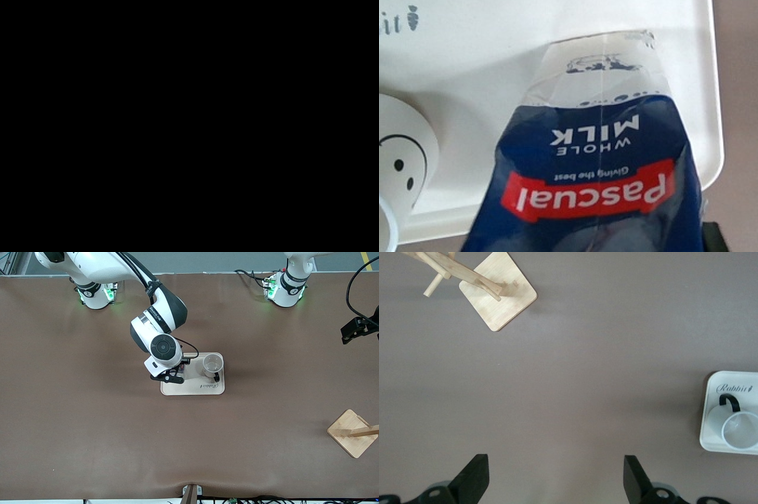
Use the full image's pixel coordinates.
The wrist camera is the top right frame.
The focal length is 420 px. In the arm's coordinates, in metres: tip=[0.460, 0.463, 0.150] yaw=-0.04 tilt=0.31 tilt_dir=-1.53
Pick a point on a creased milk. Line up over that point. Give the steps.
Creased milk: at (590, 192)
Spot straight below the gripper: (607, 82)
Gap right in the picture: about -0.001 m
Gap up in the picture: about 0.037 m (as if seen from straight overhead; perspective puts the point's pixel below the landing spot)
Picture right, in the arm's axes = (cos(yaw), sin(yaw)) = (cos(-0.04), sin(-0.04)) = (0.999, -0.040)
Picture up, in the arm's axes = (-sin(yaw), cos(yaw)) = (0.040, 0.999)
Move = gap right * picture right + gap up * picture up = -0.001 * (0.999, -0.040) + 0.037 * (0.040, 0.999) = (0.000, 0.037) m
Goal = tip + move = (0.460, 0.463) + (0.000, 0.037) = (0.460, 0.500) m
Length of the move = sqrt(0.000^2 + 0.037^2) = 0.037 m
Already lined up (within 0.02 m)? 0.037 >= 0.02, so no
